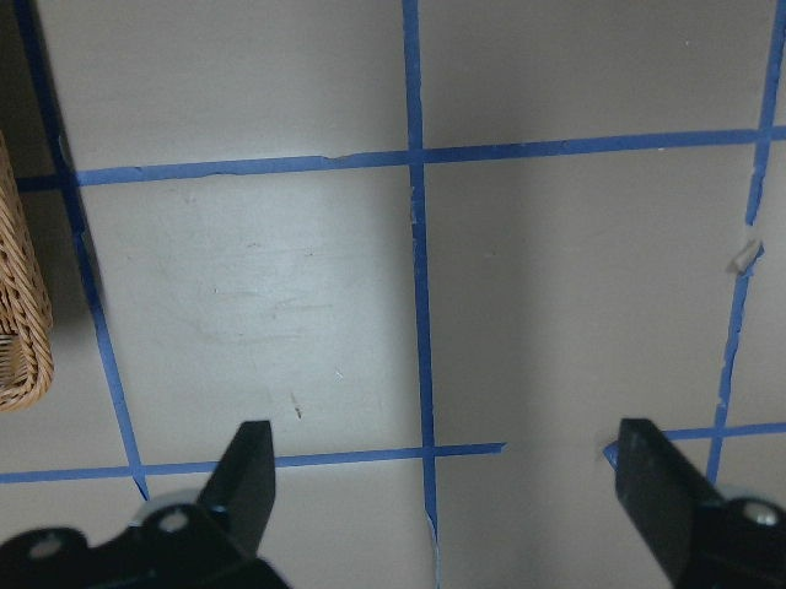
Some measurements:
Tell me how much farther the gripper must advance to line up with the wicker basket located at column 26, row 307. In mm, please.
182 millimetres
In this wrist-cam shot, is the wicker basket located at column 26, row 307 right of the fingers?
no
